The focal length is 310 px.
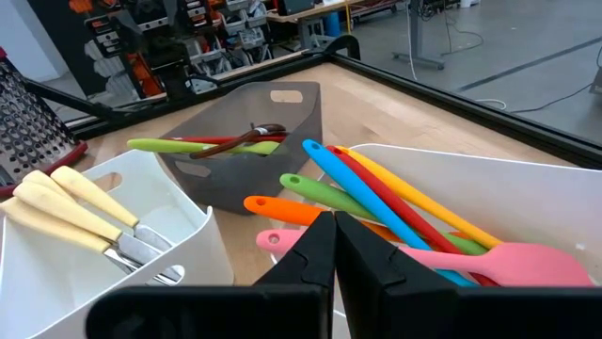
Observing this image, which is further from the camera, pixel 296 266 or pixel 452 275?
pixel 452 275

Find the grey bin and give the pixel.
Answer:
[293, 123]

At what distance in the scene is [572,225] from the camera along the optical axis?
20.3cm

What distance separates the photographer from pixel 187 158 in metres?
0.31

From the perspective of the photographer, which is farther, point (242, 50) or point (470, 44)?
point (470, 44)

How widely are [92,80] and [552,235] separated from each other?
4786mm

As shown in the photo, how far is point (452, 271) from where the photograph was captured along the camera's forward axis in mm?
192

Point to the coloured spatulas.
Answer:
(376, 201)

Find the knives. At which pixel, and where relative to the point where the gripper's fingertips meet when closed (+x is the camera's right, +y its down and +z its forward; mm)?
(95,221), offset (-198, 26, 164)

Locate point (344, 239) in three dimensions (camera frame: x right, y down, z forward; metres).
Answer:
(0.012, 0.019, 0.084)

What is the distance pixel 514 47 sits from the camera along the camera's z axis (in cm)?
300.6

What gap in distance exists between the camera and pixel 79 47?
3659mm

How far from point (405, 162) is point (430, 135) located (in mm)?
184

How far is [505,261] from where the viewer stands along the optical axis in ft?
0.63

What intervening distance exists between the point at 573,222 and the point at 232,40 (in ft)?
7.85

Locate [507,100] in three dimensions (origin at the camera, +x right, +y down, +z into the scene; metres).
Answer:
(1.491, -0.523, 2.203)

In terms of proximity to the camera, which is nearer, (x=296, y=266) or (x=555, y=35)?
(x=296, y=266)

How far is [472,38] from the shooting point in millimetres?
3504

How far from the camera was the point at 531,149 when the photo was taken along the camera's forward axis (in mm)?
338

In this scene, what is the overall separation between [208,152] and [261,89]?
0.17 metres
